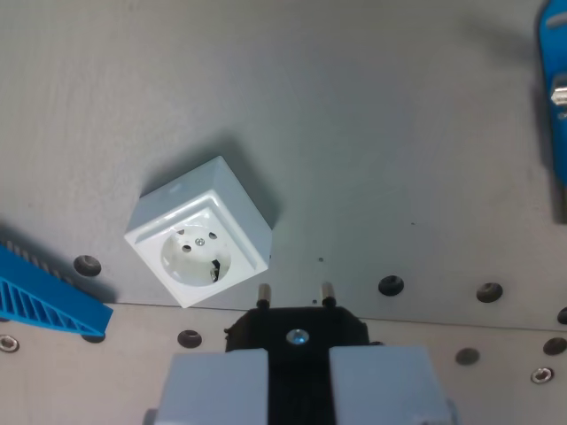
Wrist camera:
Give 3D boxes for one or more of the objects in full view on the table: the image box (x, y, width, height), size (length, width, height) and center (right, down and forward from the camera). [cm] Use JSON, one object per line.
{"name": "white power socket", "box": [125, 157, 147, 150], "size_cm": [6.1, 5.9, 4.9], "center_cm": [-4.7, 0.9, 32.4]}

